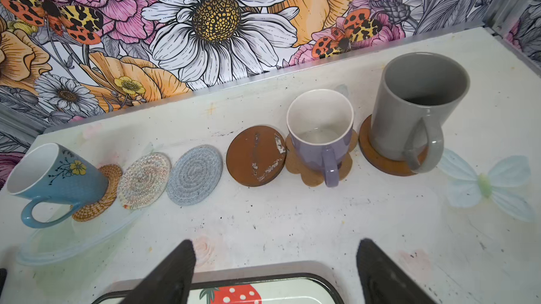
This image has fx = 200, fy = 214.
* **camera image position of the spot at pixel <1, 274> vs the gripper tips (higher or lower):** lower
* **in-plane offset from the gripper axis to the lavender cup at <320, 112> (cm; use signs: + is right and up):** 7, -2
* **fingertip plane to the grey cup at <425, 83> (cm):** 19
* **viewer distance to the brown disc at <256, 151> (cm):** 35
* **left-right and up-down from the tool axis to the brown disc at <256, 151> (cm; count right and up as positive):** -3, -9
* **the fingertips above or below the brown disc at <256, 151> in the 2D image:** below
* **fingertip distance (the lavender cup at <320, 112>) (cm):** 24
